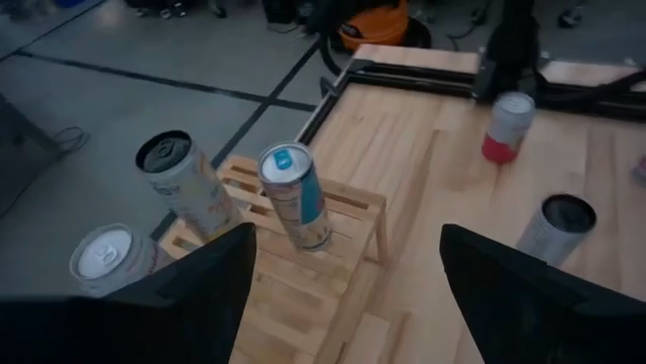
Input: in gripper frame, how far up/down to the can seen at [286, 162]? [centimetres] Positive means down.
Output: 2.6
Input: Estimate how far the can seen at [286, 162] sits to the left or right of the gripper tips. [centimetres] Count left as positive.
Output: 4.6
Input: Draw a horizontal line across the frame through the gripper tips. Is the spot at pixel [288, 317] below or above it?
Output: below
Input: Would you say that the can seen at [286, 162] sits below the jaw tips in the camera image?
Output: no
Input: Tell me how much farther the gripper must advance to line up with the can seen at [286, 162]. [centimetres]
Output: 18.8
